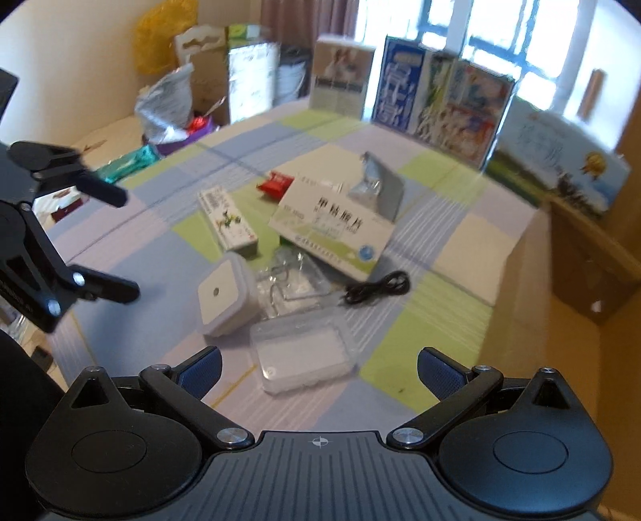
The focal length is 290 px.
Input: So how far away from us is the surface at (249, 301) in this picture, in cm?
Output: Approximately 24.5 cm.
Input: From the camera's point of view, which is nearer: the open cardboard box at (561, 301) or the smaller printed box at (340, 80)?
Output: The open cardboard box.
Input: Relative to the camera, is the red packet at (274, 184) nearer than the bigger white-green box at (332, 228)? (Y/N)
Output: N.
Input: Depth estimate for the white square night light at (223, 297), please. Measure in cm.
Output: Approximately 25.3 cm.
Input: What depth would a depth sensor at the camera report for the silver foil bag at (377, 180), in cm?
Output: Approximately 36.2 cm.
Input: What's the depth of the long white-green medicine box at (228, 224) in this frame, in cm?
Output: Approximately 33.9 cm.
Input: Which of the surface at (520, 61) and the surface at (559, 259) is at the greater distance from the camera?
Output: The surface at (520, 61).
